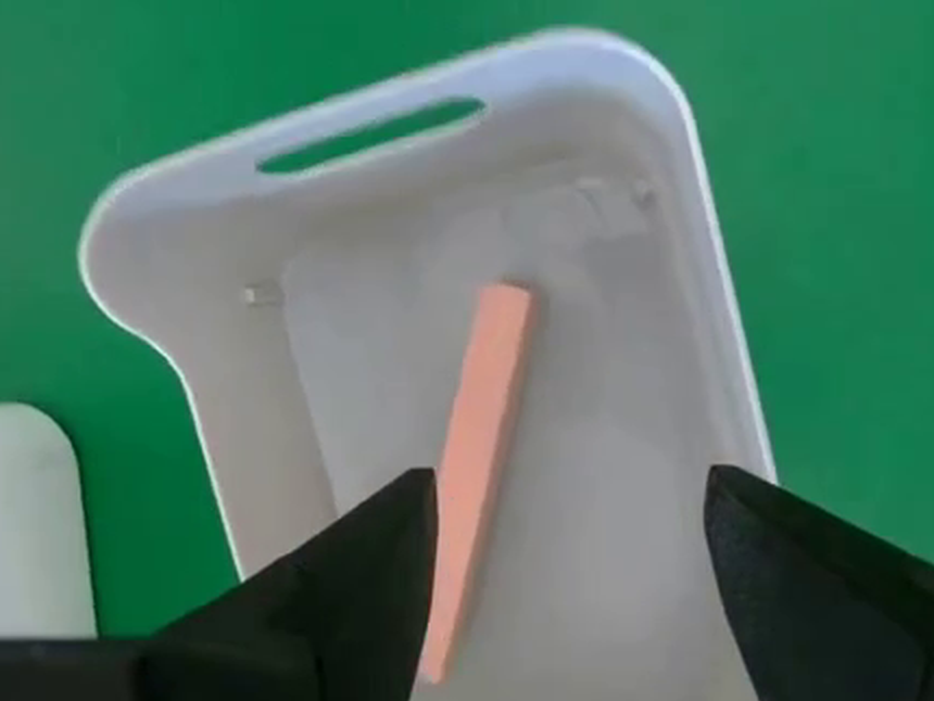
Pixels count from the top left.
Looking down the gripper's axis, the fingertips are behind the tan-pink bar at (474, 439) by 93 mm.
Compared with the jaws, the tan-pink bar at (474, 439) is off to the left.
